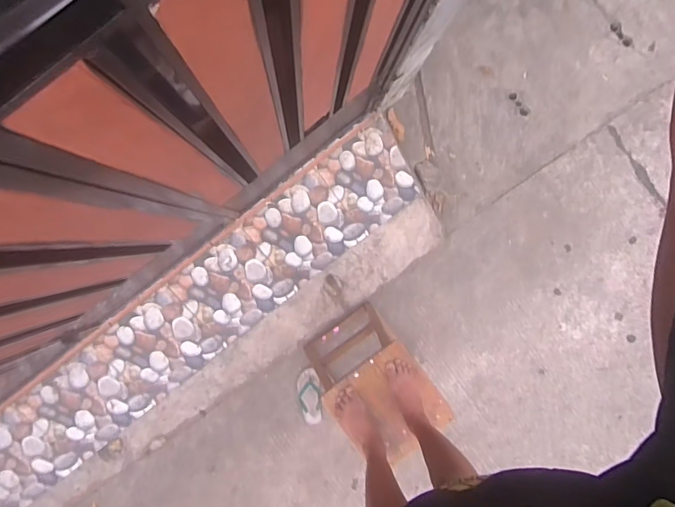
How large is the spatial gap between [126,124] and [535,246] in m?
2.02

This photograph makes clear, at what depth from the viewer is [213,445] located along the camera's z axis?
6.762 ft

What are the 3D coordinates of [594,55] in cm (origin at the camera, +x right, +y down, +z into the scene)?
(131.7, -101.1, 226.7)

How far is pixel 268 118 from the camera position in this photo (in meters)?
0.96

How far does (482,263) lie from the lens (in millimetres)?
2131

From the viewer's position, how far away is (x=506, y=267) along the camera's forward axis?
2.14 metres

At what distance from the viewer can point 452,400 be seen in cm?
211.9

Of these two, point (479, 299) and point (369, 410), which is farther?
point (479, 299)

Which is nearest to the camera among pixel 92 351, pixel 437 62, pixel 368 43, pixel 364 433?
pixel 368 43

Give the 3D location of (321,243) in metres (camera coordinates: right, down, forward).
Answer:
(-0.073, -0.043, 1.994)

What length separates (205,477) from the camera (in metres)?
2.06

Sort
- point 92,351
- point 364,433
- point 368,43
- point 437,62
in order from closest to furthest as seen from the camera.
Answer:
point 368,43, point 364,433, point 92,351, point 437,62

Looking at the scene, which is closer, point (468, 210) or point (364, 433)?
point (364, 433)

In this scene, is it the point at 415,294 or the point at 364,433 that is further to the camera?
the point at 415,294

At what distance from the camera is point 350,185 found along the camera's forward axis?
1972 millimetres

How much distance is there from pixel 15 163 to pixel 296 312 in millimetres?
1608

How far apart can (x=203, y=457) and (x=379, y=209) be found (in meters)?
1.41

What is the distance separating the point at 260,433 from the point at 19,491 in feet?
3.64

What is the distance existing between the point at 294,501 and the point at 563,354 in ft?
4.89

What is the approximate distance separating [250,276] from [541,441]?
160.4cm

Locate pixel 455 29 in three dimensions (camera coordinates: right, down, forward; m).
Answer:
(0.553, -1.051, 2.074)

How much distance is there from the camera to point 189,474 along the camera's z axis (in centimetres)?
206.3

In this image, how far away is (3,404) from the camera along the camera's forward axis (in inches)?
74.90
